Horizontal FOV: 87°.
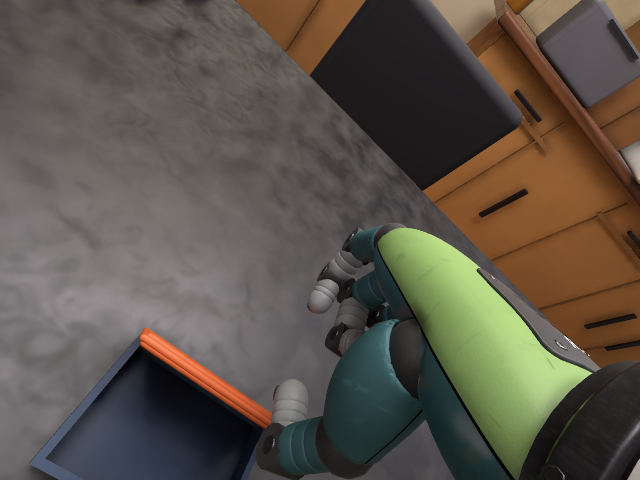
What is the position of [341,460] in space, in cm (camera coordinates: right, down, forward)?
(0.7, 7.1, 10.9)

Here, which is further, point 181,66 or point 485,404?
point 181,66

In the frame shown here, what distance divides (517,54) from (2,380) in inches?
69.59

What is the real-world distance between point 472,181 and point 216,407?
1.815 meters

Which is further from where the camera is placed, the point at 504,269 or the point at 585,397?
the point at 504,269

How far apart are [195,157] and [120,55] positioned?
145mm

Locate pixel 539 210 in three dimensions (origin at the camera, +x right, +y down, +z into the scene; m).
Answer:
(1.152, -0.155, 1.771)

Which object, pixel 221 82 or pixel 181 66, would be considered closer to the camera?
pixel 181 66

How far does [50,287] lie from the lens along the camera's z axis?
0.829ft

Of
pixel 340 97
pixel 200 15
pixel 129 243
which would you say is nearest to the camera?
pixel 129 243

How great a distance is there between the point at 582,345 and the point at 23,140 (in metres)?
2.922

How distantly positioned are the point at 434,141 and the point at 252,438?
0.737m

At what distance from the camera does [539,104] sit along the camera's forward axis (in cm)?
147.1

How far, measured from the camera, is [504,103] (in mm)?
710

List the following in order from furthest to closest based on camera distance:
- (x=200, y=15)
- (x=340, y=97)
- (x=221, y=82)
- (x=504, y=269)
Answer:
1. (x=504, y=269)
2. (x=340, y=97)
3. (x=200, y=15)
4. (x=221, y=82)

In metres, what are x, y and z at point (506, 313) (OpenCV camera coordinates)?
(0.047, 0.019, 0.086)

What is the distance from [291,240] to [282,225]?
0.072 feet

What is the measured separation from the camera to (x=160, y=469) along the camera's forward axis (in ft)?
0.795

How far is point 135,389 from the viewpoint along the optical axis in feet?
0.834

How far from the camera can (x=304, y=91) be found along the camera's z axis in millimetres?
595

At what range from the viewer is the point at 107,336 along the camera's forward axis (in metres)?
0.261

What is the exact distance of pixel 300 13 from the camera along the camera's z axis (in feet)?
6.080

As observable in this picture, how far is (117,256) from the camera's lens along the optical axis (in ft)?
0.953
